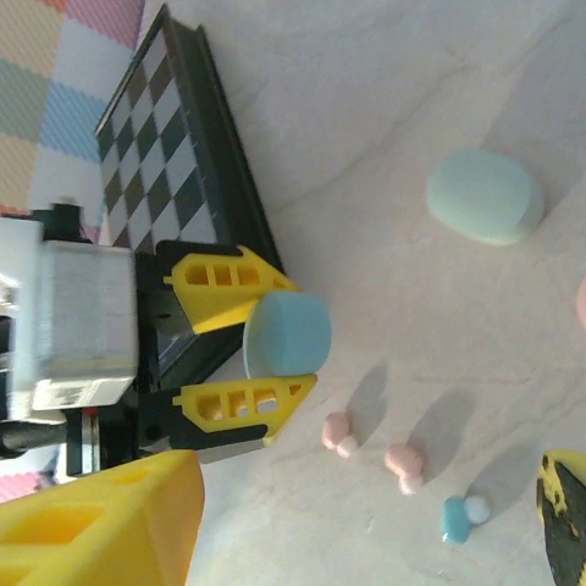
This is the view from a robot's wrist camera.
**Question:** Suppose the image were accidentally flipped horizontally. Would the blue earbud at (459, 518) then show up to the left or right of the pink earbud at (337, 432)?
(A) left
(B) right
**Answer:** A

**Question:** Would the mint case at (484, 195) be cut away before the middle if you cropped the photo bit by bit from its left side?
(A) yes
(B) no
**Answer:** B

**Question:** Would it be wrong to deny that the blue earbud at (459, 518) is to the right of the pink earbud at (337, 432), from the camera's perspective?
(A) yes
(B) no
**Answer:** A

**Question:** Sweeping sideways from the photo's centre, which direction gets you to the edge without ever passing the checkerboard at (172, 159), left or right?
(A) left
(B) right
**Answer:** B

